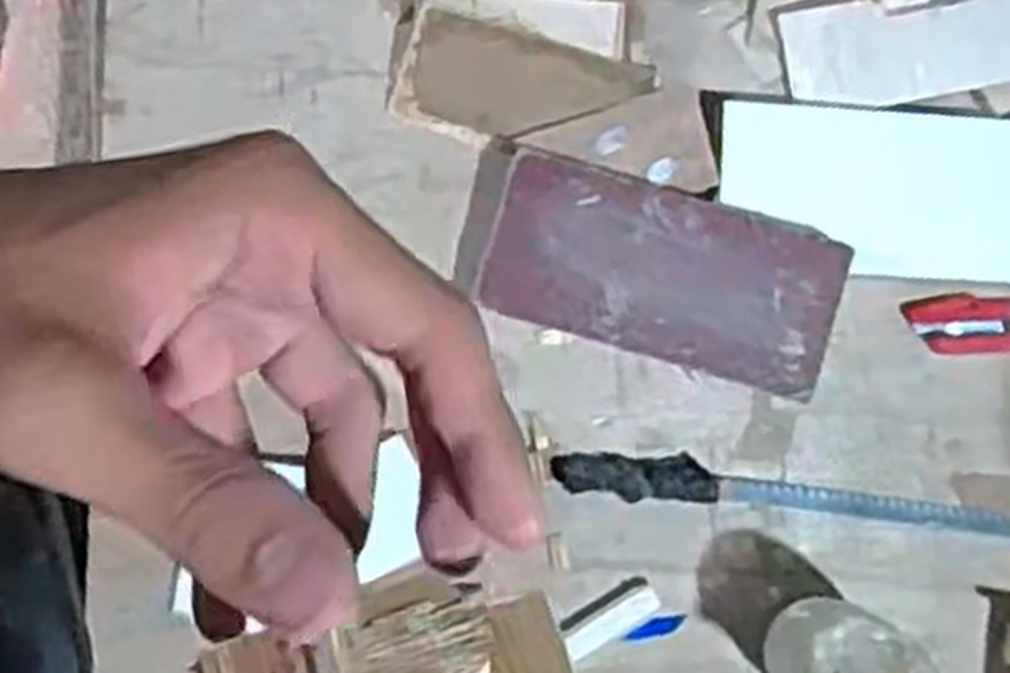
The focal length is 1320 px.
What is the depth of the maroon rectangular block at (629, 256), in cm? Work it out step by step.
Endpoints: (465, 216), (833, 322)
True span ≈ 21.2 cm
Apparent span = sqrt((833 - 465)^2 + (322 - 216)^2) = 383 px
Depth = focal length * true span / apparent span = 1320 * 21.2 / 383 = 73.1 cm
